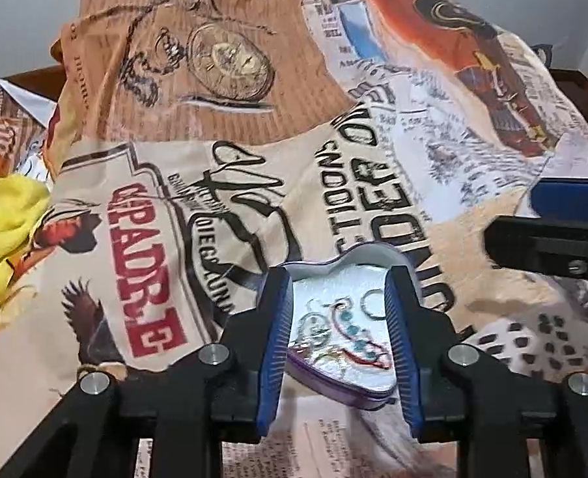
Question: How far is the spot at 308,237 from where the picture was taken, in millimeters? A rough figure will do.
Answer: 294 mm or so.

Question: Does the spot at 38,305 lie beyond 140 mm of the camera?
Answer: yes

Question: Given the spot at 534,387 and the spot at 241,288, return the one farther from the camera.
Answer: That would be the spot at 241,288.

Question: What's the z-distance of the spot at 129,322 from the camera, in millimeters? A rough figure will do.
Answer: 234 mm, roughly.

